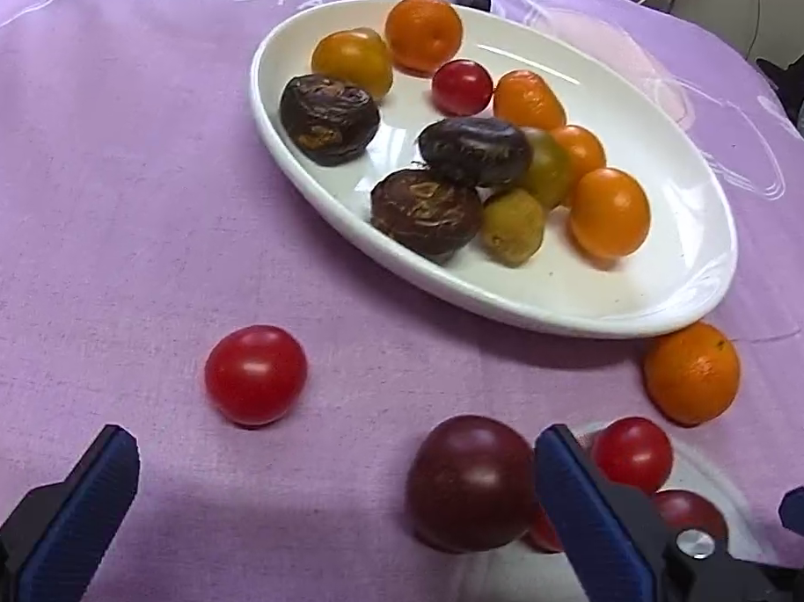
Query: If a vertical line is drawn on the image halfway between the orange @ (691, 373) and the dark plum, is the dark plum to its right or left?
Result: Left
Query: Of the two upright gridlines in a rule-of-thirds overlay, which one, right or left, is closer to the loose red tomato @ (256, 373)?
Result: Left
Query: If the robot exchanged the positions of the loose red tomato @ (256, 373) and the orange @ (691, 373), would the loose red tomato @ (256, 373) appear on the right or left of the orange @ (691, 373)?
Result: Right
